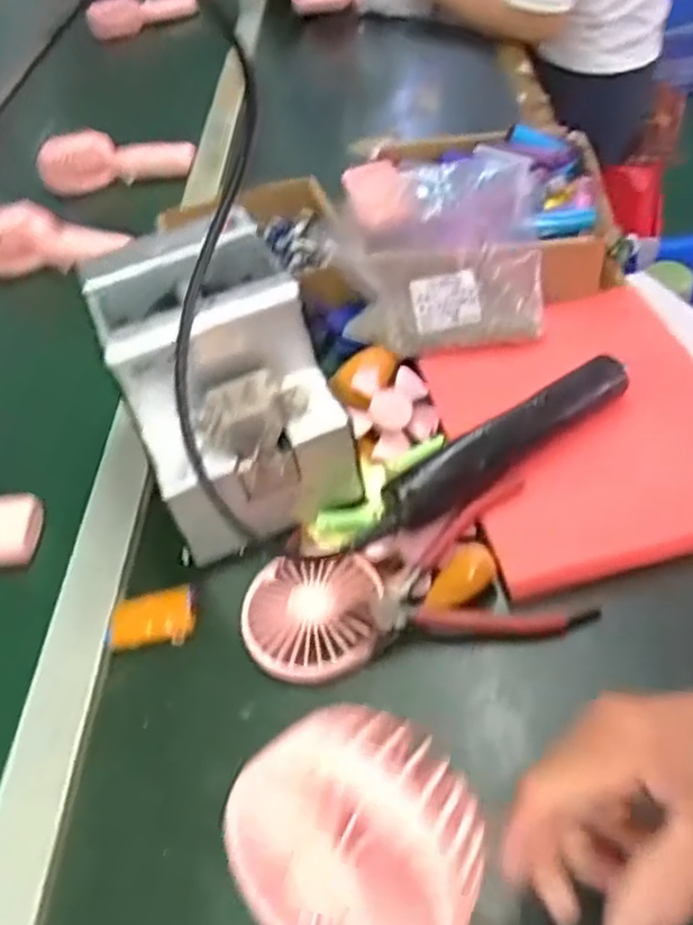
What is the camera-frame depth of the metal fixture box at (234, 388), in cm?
52.5
